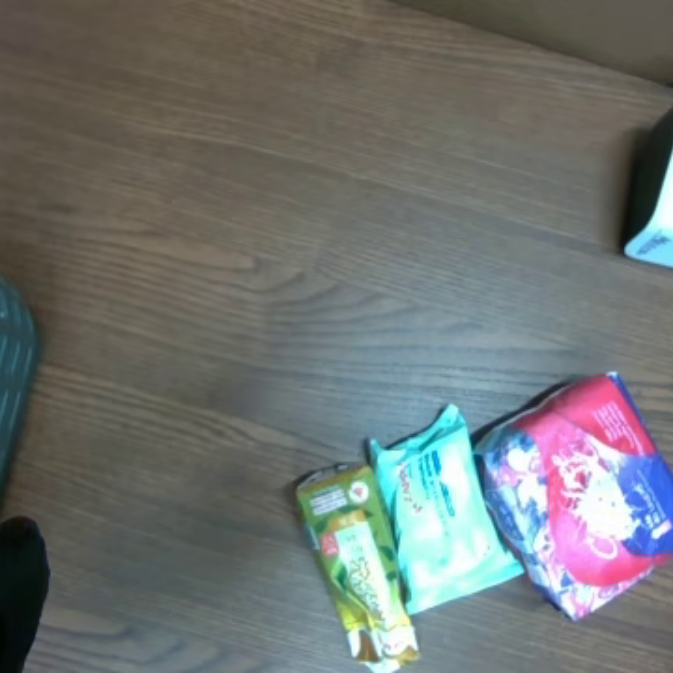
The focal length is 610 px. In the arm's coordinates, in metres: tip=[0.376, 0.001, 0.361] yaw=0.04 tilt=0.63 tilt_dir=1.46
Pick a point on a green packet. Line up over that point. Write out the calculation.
Green packet: pixel (457, 559)
Where the gripper would land: (299, 466)
Gap right in the picture ~ 0.113 m
Gap up in the picture ~ -0.065 m
Picture right, in the arm's axes = (cos(yaw), sin(yaw)) = (cos(0.04), sin(0.04)) = (0.999, 0.040)
Picture up, in the arm's axes = (-sin(yaw), cos(yaw)) = (-0.040, 0.999)
Move = gap right * picture right + gap up * picture up = 0.113 * (0.999, 0.040) + (-0.065) * (-0.040, 0.999) = (0.115, -0.060) m
Goal = tip + move = (0.376, 0.001) + (0.115, -0.060) = (0.491, -0.059) m
Length of the move = sqrt(0.115**2 + (-0.060)**2) = 0.130 m
Lined up before the move (within 0.02 m)? 0.130 >= 0.02, so no
